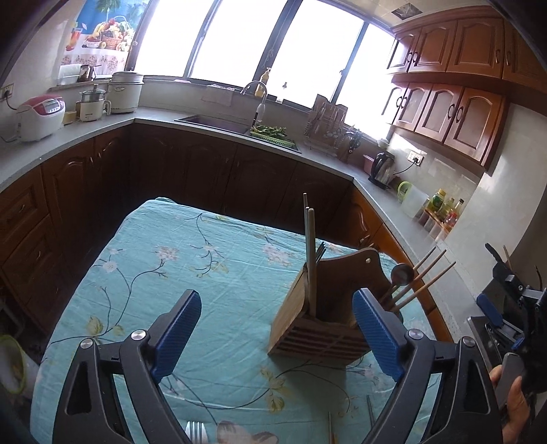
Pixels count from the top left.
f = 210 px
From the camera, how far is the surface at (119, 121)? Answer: 0.834 m.
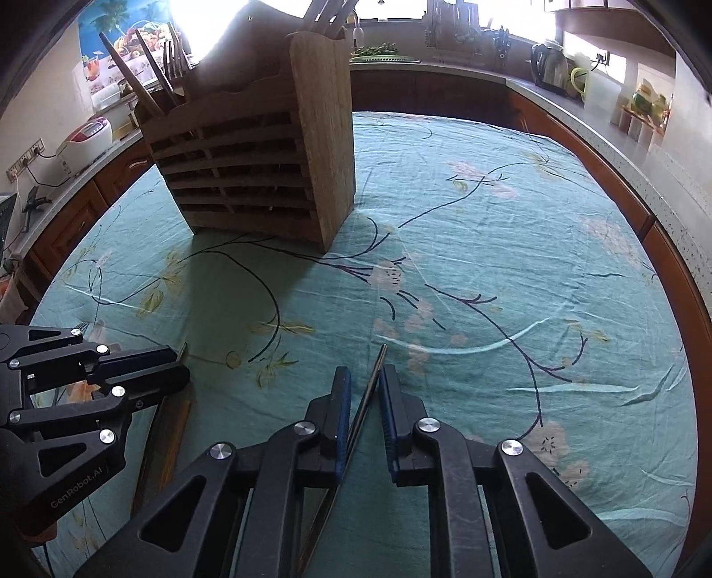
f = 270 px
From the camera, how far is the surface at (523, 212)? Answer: 0.184 m.
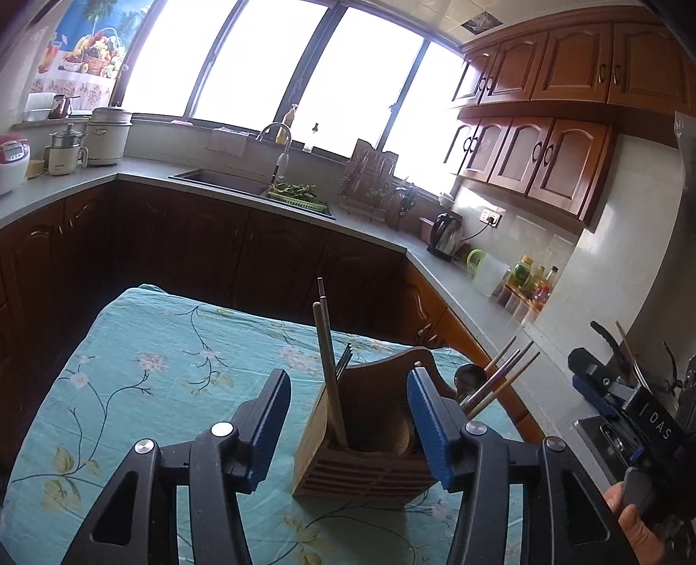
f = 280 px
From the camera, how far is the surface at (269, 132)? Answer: 1.515 m.
